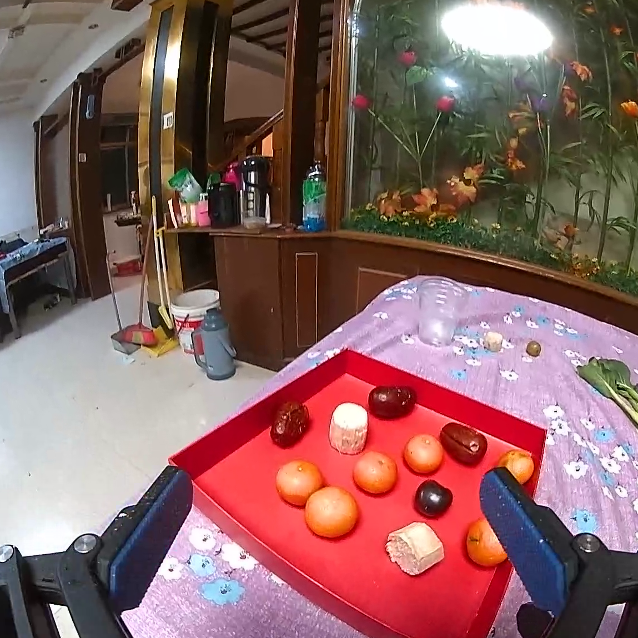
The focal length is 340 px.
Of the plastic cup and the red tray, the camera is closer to the red tray.
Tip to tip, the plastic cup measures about 10.4 cm.
